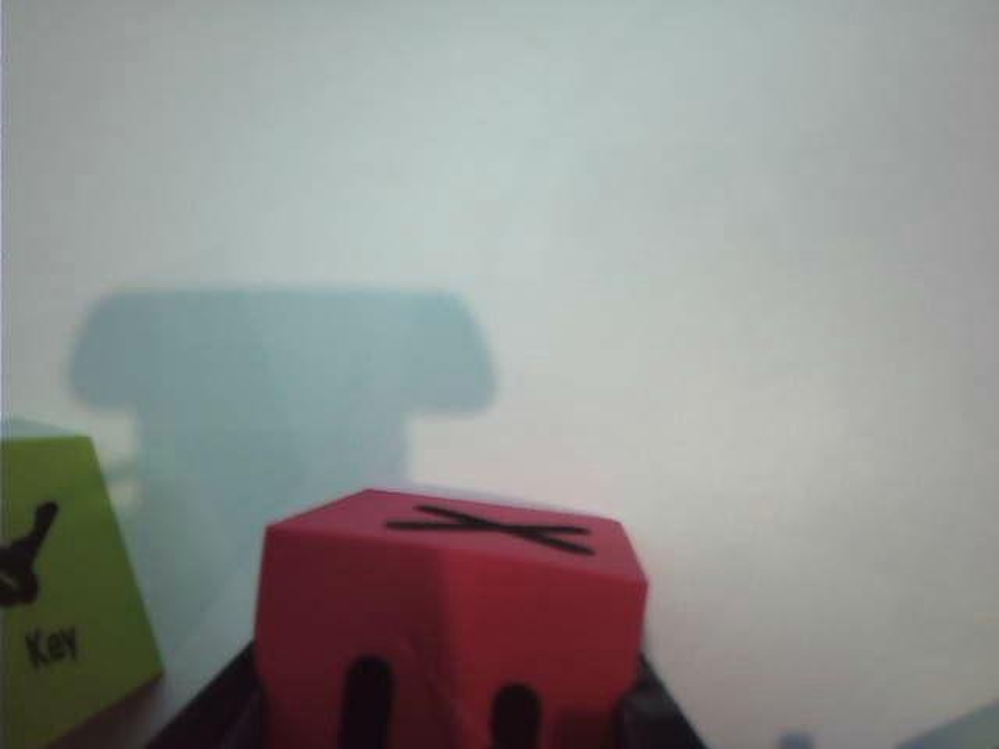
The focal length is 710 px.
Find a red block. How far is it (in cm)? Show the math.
Pixel: (428, 623)
Edge pixels: (256, 619), (642, 619)
Span in the image = 642 − 256 = 386 px
Real span ≈ 4.4 cm
Distance = focal length × real span ÷ span in the image = 710 × 4.4 ÷ 386 = 8.1 cm
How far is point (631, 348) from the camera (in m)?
0.14
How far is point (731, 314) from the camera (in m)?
0.14
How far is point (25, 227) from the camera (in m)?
0.15
